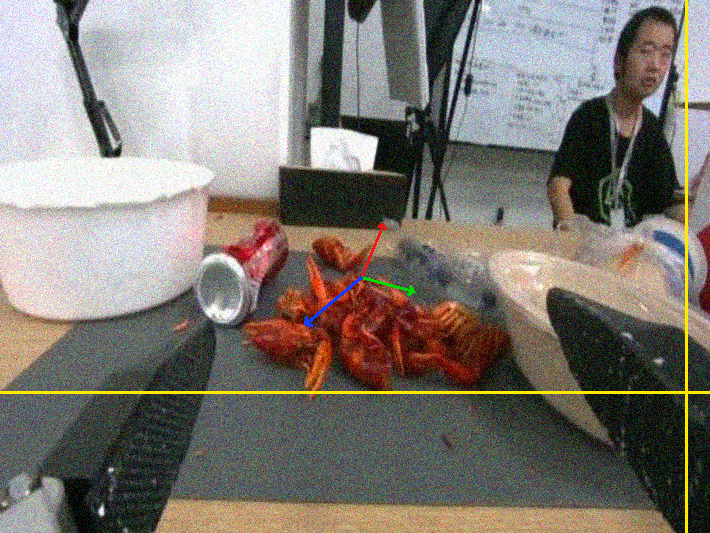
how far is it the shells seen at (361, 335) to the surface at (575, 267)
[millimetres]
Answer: 226 mm
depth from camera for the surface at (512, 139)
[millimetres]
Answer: 2580 mm
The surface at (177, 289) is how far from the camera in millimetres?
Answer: 421 mm
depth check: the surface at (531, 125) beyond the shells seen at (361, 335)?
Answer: yes
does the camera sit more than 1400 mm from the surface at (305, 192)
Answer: no
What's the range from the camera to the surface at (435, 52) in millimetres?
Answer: 1303 mm
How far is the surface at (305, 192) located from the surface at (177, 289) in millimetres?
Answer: 331 mm
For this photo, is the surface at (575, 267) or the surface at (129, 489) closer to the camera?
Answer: the surface at (129, 489)
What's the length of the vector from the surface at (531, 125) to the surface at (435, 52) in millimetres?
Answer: 1535 mm
